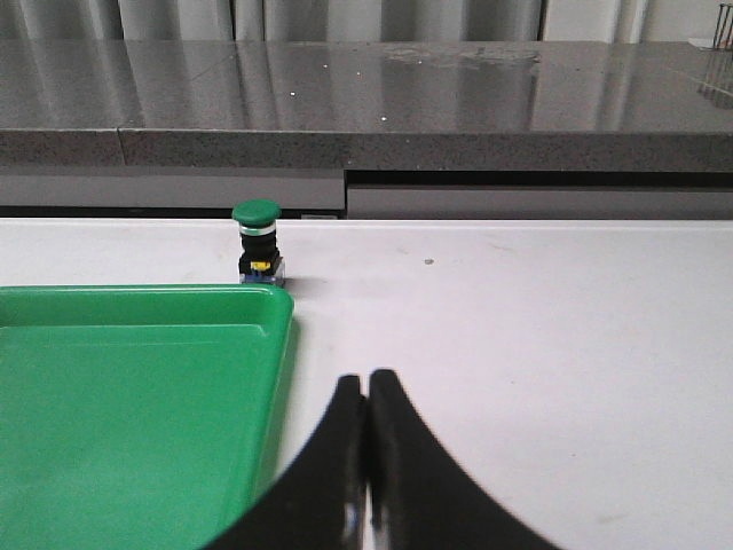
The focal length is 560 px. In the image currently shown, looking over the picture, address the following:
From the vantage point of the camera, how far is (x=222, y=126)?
0.573 meters

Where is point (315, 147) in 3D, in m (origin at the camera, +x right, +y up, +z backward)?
(-0.048, 0.115, -0.566)

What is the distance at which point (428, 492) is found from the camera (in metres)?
0.072

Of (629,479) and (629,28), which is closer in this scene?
(629,479)

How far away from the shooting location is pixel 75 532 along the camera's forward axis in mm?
281

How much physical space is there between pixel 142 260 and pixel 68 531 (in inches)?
11.36

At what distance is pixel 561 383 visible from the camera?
1.249 feet

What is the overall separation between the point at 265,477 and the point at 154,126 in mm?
402

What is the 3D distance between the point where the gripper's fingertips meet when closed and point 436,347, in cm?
30.4

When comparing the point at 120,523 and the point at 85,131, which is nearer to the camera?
the point at 120,523

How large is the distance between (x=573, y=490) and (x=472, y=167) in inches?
13.48

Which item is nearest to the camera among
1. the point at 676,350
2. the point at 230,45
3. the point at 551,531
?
the point at 551,531

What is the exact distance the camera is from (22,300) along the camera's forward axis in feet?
1.417

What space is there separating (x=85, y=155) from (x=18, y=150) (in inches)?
2.62

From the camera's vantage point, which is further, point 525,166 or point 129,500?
point 525,166

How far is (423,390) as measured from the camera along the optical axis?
37.4cm

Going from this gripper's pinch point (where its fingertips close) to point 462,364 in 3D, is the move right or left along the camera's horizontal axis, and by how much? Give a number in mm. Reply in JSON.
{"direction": "right", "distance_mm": 67}

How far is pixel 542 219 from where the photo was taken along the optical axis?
2.020ft

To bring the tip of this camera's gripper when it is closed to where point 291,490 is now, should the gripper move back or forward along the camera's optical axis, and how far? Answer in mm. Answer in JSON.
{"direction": "back", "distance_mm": 44}

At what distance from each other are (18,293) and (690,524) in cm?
46.3

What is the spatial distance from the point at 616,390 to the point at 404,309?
0.537ft

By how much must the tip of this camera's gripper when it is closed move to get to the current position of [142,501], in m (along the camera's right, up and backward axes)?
(-0.118, -0.093, -0.181)

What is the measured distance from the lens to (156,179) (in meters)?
0.601

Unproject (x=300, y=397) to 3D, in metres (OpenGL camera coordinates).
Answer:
(-0.041, -0.088, -0.367)

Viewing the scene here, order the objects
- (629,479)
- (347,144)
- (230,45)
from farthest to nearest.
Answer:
(230,45)
(347,144)
(629,479)

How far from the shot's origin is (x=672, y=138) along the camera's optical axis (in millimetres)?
549

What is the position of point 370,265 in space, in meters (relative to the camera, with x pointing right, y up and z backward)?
(0.007, -0.003, -0.522)
